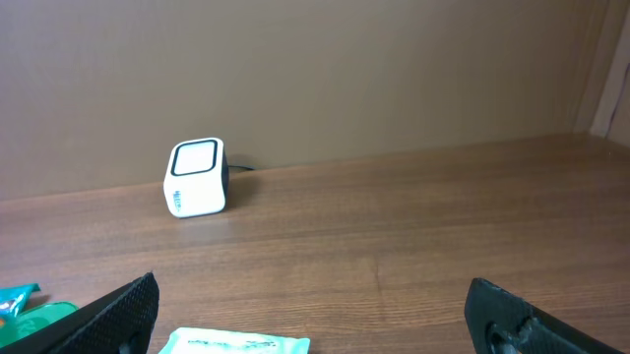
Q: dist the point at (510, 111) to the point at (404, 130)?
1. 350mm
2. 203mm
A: 2
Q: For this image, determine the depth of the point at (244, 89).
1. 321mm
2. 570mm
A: 2
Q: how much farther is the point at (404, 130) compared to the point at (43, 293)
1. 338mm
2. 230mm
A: 2
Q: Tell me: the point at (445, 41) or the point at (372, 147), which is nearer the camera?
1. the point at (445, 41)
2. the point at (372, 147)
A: 1
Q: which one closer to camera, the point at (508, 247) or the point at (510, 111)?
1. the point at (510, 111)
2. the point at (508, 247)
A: 2
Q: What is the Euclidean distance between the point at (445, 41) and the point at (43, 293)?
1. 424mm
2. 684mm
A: 2
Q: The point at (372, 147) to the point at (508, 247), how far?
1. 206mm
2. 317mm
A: 2
